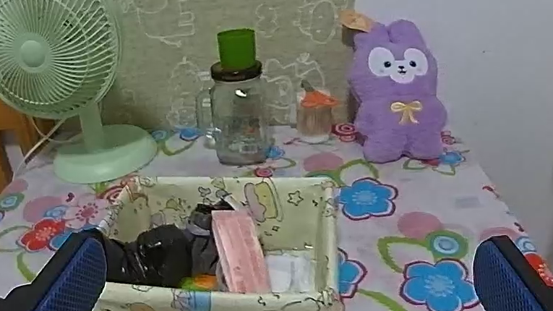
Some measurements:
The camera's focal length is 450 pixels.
In a coordinate system for this image where y increases upward, would the green lid get a higher y value than the purple plush? Return JSON. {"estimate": "yes"}
With the camera looking straight north, which compass direction, east or west, leads from the purple plush toward the pink packet at (233,231)? Return JSON. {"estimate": "west"}
Were both items moved onto the same ray from the camera without changing their distances, which would be the occluded one, the green lid or the pink packet at (233,231)? Return JSON. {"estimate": "the green lid"}
In normalised coordinates running from -1 at the right edge to +1 at the left edge, is the purple plush's horizontal coordinate negative or positive? Return JSON. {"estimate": "negative"}
